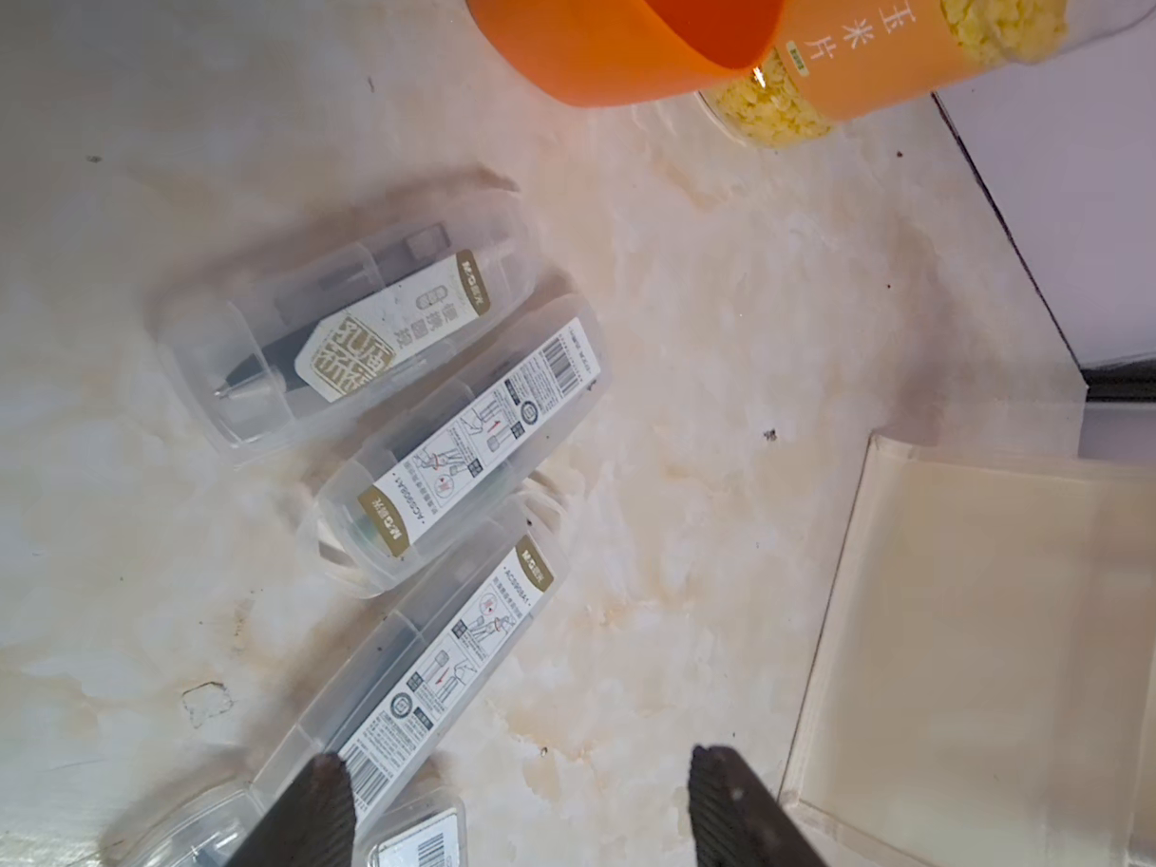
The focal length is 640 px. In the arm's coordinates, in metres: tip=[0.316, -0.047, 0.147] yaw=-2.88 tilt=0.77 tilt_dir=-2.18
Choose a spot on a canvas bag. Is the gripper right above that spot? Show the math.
Canvas bag: at (992, 744)
Going straight down, the gripper lands at: (265, 603)
Error right in the picture ≈ 0.334 m
Error up in the picture ≈ -0.101 m
Picture right, in the arm's axes = (cos(yaw), sin(yaw)) = (cos(-2.88), sin(-2.88)) = (-0.966, -0.259)
Picture up, in the arm's axes = (-sin(yaw), cos(yaw)) = (0.259, -0.966)
Move = error right * picture right + error up * picture up = 0.334 * (-0.966, -0.259) + (-0.101) * (0.259, -0.966) = (-0.349, 0.011) m
New position = tip + move = (0.316, -0.047) + (-0.349, 0.011) = (-0.033, -0.036) m
Distance to move = sqrt((-0.349)^2 + 0.011^2) = 0.349 m
Lined up (within 0.02 m)? 0.349 >= 0.02, so no
